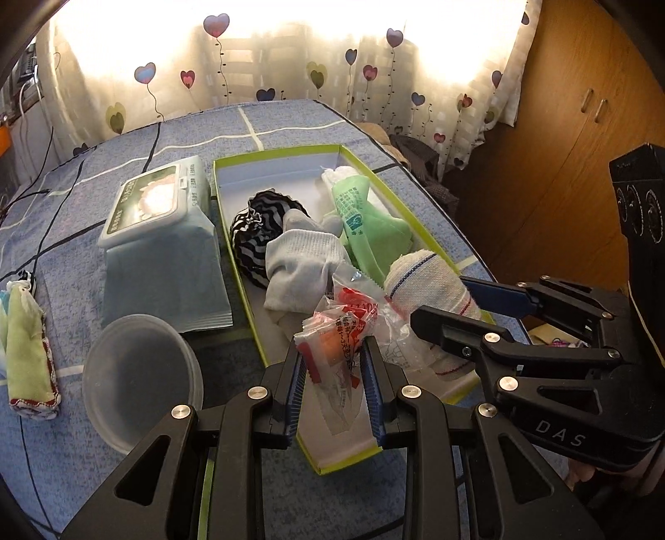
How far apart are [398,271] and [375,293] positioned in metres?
0.019

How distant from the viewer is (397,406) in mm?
76

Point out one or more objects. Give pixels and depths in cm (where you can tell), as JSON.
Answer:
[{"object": "grey ribbed sock", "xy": [299, 266], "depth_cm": 14.2}, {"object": "blue-grey checked cover", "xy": [125, 174], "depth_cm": 25.4}, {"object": "small folded green cloth", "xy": [29, 353]}, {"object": "folded light green cloth pouch", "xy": [366, 224], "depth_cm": 19.1}, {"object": "translucent round plastic tub", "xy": [141, 374], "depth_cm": 8.9}]

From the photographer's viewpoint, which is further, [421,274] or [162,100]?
[162,100]

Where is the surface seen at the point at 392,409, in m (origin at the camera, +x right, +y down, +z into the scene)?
(0.020, 0.042, 0.073)

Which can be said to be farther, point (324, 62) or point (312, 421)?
point (324, 62)

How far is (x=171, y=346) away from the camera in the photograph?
9.8 cm

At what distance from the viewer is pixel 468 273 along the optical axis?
8.81 inches

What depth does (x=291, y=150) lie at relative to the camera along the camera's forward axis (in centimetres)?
26.2

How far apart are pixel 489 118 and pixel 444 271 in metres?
0.851

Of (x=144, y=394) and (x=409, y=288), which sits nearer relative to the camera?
(x=144, y=394)

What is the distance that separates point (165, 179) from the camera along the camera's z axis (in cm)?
15.1

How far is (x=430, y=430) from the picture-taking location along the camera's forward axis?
0.196 feet

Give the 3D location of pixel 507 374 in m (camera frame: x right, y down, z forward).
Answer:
(0.066, 0.036, 0.074)

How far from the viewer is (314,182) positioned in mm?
274

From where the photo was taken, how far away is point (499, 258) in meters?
0.839

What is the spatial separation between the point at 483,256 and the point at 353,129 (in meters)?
0.822

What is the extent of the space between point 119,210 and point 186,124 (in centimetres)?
34.9
